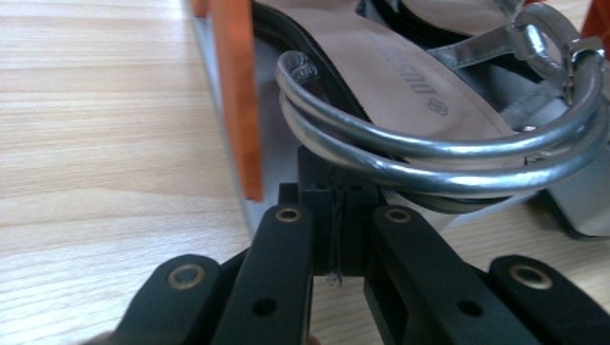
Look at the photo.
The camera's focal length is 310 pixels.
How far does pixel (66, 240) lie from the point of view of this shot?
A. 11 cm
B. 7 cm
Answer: A. 11 cm
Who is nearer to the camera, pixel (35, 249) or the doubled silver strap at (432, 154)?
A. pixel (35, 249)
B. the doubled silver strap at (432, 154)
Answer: B. the doubled silver strap at (432, 154)
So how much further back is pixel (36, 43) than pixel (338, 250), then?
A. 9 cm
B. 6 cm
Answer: B. 6 cm
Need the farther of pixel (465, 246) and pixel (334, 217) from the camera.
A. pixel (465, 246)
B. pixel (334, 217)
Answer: A. pixel (465, 246)
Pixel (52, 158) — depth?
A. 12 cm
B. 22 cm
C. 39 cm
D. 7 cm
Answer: A. 12 cm
